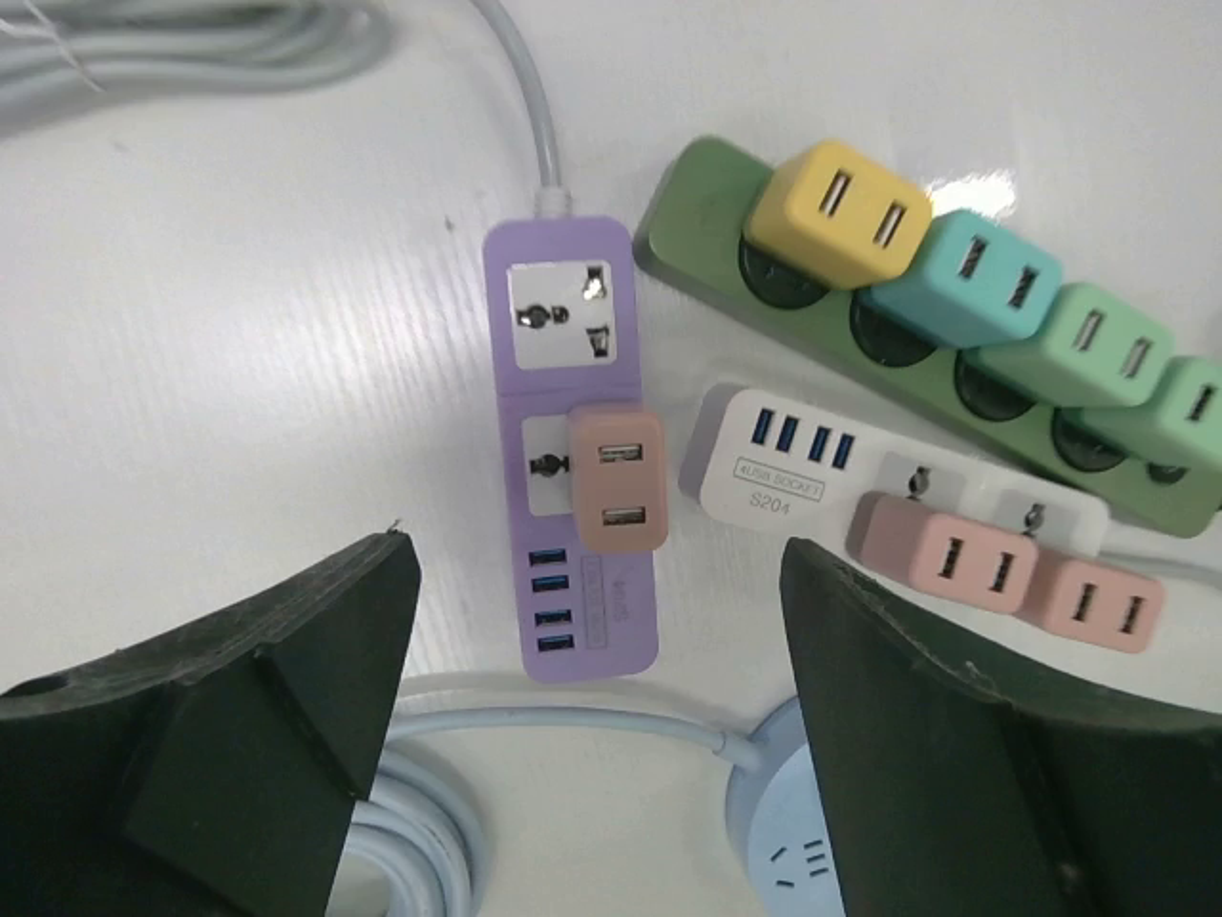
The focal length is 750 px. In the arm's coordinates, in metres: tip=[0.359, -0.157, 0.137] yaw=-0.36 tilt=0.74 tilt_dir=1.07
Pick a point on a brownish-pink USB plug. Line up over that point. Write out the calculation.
Brownish-pink USB plug: pixel (617, 440)
Spot straight below the gripper: (579, 490)
Gap right in the image ~ 0.011 m
Gap up in the image ~ 0.014 m
Image right, in the arm's axes = (cos(yaw), sin(yaw)) = (cos(-0.36), sin(-0.36)) = (0.936, -0.352)
Image up, in the arm's axes = (-sin(yaw), cos(yaw)) = (0.352, 0.936)
Move = gap right * image right + gap up * image up = 0.011 * (0.936, -0.352) + 0.014 * (0.352, 0.936) = (0.015, 0.009) m
Target = tip + move = (0.359, -0.157) + (0.015, 0.009) = (0.374, -0.148) m
Length of the move = sqrt(0.015**2 + 0.009**2) = 0.017 m
Lined up to begin with (within 0.02 m)? 0.017 < 0.02, so yes
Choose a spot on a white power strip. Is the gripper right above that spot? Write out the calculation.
White power strip: pixel (778, 467)
Spot straight below the gripper: (579, 490)
Gap right in the image ~ 0.071 m
Gap up in the image ~ -0.002 m
Image right, in the arm's axes = (cos(yaw), sin(yaw)) = (cos(-0.36), sin(-0.36)) = (0.936, -0.352)
Image up, in the arm's axes = (-sin(yaw), cos(yaw)) = (0.352, 0.936)
Move = gap right * image right + gap up * image up = 0.071 * (0.936, -0.352) + (-0.002) * (0.352, 0.936) = (0.066, -0.027) m
Target = tip + move = (0.359, -0.157) + (0.066, -0.027) = (0.425, -0.184) m
Length of the move = sqrt(0.066**2 + (-0.027)**2) = 0.071 m
Lined up (within 0.02 m)? 0.071 >= 0.02, so no
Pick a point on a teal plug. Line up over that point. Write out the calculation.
Teal plug: pixel (978, 287)
Spot straight below the gripper: (579, 490)
Gap right in the image ~ 0.112 m
Gap up in the image ~ 0.056 m
Image right, in the arm's axes = (cos(yaw), sin(yaw)) = (cos(-0.36), sin(-0.36)) = (0.936, -0.352)
Image up, in the arm's axes = (-sin(yaw), cos(yaw)) = (0.352, 0.936)
Move = gap right * image right + gap up * image up = 0.112 * (0.936, -0.352) + 0.056 * (0.352, 0.936) = (0.125, 0.013) m
Target = tip + move = (0.359, -0.157) + (0.125, 0.013) = (0.484, -0.144) m
Length of the move = sqrt(0.125**2 + 0.013**2) = 0.126 m
Lined up to begin with (within 0.02 m)? 0.126 >= 0.02, so no
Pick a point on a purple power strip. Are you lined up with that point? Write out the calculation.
Purple power strip: pixel (608, 597)
Spot straight below the gripper: (579, 490)
Gap right in the image ~ 0.012 m
Gap up in the image ~ -0.047 m
Image right, in the arm's axes = (cos(yaw), sin(yaw)) = (cos(-0.36), sin(-0.36)) = (0.936, -0.352)
Image up, in the arm's axes = (-sin(yaw), cos(yaw)) = (0.352, 0.936)
Move = gap right * image right + gap up * image up = 0.012 * (0.936, -0.352) + (-0.047) * (0.352, 0.936) = (-0.005, -0.048) m
Target = tip + move = (0.359, -0.157) + (-0.005, -0.048) = (0.354, -0.205) m
Length of the move = sqrt((-0.005)**2 + (-0.048)**2) = 0.048 m
Lined up (within 0.02 m)? 0.048 >= 0.02, so no
